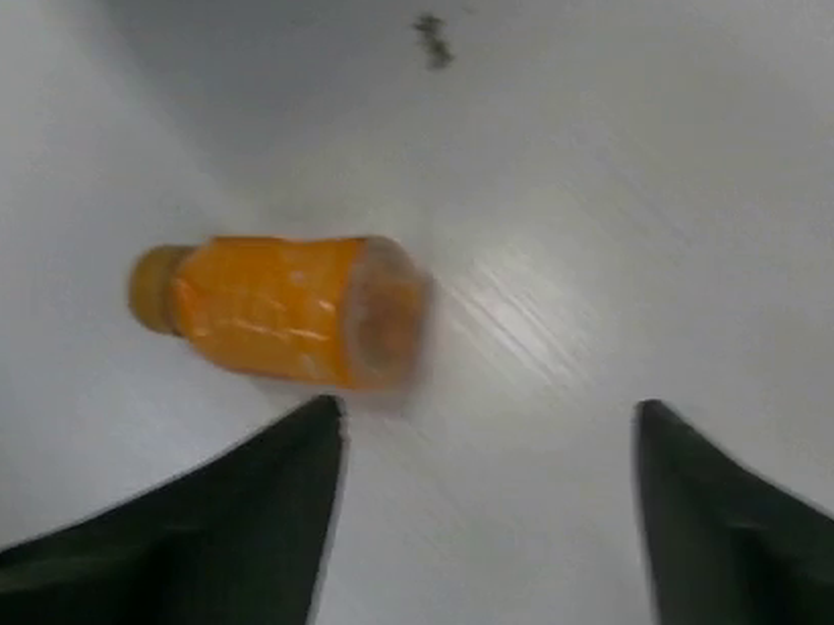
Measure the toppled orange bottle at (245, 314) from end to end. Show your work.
Real size ≈ 12.6 cm
Edge pixels: (135, 314), (428, 314)
Size in pixels = 428 - 135 = 293 px
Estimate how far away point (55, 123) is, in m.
0.405
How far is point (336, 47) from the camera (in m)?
0.381
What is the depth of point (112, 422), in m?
0.368
